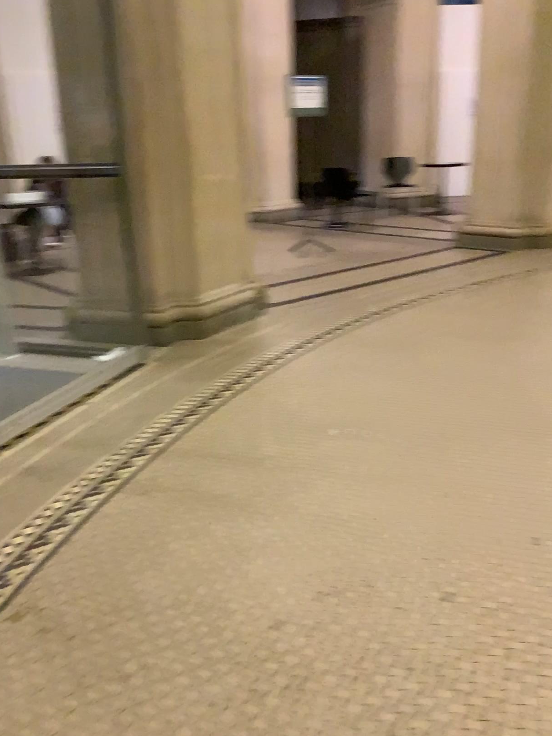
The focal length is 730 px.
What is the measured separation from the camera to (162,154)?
184 inches

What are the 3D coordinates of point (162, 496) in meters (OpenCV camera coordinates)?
(-0.43, 0.49, 2.76)

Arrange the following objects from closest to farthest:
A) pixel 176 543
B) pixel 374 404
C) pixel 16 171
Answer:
pixel 176 543 → pixel 374 404 → pixel 16 171

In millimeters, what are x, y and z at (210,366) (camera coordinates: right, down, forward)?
(-383, -9, 4250)

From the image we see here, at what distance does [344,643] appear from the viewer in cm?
196

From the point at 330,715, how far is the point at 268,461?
4.53 feet

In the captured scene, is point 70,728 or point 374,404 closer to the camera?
point 70,728

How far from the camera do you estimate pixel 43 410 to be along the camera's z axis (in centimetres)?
354

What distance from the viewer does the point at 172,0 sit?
4.48 metres

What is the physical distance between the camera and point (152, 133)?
459 cm

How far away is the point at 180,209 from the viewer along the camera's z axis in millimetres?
4846

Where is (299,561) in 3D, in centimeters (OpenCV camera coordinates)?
(8, 62, 233)

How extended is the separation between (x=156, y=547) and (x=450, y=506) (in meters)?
1.06

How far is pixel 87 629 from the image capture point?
6.67 feet

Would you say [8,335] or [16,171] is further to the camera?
[8,335]

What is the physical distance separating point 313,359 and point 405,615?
7.75ft

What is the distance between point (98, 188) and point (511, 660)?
378cm

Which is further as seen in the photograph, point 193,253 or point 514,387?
point 193,253

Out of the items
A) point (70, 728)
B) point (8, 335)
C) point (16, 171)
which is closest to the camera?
point (70, 728)

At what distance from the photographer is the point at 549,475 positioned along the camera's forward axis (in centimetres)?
285

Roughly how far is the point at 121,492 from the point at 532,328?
308 centimetres

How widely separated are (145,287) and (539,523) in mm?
3067

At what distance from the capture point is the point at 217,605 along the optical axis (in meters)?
2.12
